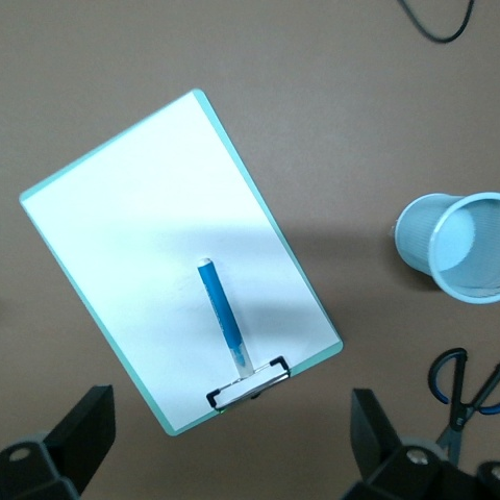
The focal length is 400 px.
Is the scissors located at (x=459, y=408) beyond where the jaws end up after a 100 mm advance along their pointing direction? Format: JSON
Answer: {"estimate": true}
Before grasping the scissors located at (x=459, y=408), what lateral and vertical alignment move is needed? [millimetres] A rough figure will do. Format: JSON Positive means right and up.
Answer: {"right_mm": 228, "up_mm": -142}
